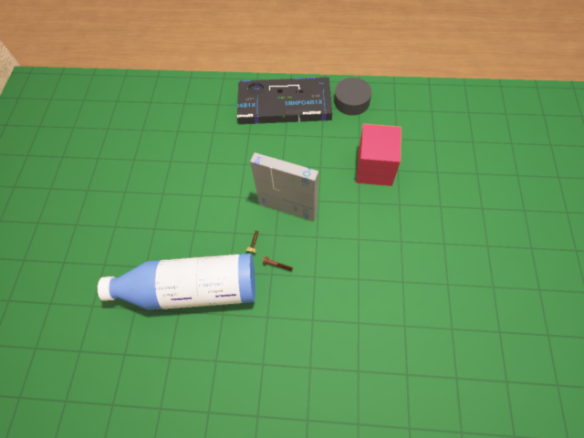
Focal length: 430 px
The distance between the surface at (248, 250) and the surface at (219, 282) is 8.1 cm.
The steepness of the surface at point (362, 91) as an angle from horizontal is 0 deg.
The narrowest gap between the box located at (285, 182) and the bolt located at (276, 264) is 7.5 cm.
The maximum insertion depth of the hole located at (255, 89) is 0.6 cm.
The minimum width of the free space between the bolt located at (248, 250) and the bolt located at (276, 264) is 1.4 cm.
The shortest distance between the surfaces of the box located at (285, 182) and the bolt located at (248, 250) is 4.4 cm.
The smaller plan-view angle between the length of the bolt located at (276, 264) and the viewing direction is 66 deg.
